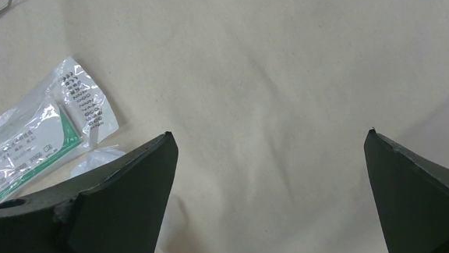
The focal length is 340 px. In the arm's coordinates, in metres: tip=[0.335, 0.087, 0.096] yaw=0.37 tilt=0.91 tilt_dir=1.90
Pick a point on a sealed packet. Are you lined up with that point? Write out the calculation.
Sealed packet: at (30, 140)
Spot straight below the gripper: (264, 129)
Gap right in the picture: about -0.159 m
Gap up in the picture: about -0.008 m
Picture right, in the arm's axes = (cos(yaw), sin(yaw)) = (cos(0.37), sin(0.37)) = (0.932, 0.362)
Picture up, in the arm's axes = (-sin(yaw), cos(yaw)) = (-0.362, 0.932)
Move = gap right * picture right + gap up * picture up = -0.159 * (0.932, 0.362) + (-0.008) * (-0.362, 0.932) = (-0.145, -0.065) m
Target = tip + move = (0.335, 0.087) + (-0.145, -0.065) = (0.190, 0.022) m
Distance to move = sqrt((-0.145)^2 + (-0.065)^2) = 0.159 m
Lined up (within 0.02 m)? 0.159 >= 0.02, so no
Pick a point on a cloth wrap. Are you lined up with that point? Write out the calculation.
Cloth wrap: at (295, 32)
Spot straight below the gripper: (264, 129)
Gap right in the picture: about 0.022 m
Gap up in the picture: about 0.068 m
Picture right, in the arm's axes = (cos(yaw), sin(yaw)) = (cos(0.37), sin(0.37)) = (0.932, 0.362)
Picture up, in the arm's axes = (-sin(yaw), cos(yaw)) = (-0.362, 0.932)
Move = gap right * picture right + gap up * picture up = 0.022 * (0.932, 0.362) + 0.068 * (-0.362, 0.932) = (-0.004, 0.071) m
Target = tip + move = (0.335, 0.087) + (-0.004, 0.071) = (0.331, 0.158) m
Distance to move = sqrt((-0.004)^2 + 0.071^2) = 0.071 m
Lined up (within 0.02 m)? 0.071 >= 0.02, so no
